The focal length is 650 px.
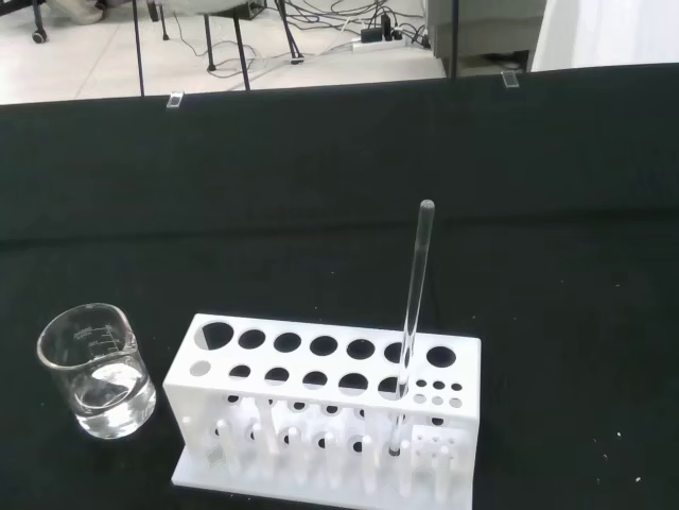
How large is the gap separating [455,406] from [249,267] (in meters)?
0.317

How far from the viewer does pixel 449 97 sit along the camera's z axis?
3.065 ft

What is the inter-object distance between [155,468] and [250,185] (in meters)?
0.382

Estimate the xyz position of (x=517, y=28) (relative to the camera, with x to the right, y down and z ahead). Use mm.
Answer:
(623, -815, 2335)

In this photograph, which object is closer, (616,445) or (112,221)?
(616,445)

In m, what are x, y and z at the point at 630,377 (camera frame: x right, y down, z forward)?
(0.245, 0.104, 0.557)

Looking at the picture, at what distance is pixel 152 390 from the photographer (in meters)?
0.558

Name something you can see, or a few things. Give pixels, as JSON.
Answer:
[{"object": "white test tube rack", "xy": [330, 408]}, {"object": "clear glass rod", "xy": [414, 288]}, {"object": "small clear glass beaker", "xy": [96, 370]}]

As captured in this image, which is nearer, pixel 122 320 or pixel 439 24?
pixel 122 320

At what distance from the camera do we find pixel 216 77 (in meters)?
2.627

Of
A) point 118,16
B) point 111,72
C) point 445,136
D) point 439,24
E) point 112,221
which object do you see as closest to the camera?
point 112,221

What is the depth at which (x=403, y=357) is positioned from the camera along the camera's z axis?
1.423 ft

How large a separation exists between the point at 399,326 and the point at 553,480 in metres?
0.191

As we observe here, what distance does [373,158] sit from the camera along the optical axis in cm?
82.8

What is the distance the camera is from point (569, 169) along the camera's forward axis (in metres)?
0.784

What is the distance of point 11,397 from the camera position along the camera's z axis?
1.911 feet

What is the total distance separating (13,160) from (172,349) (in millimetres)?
440

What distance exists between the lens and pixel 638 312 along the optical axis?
61.0 centimetres
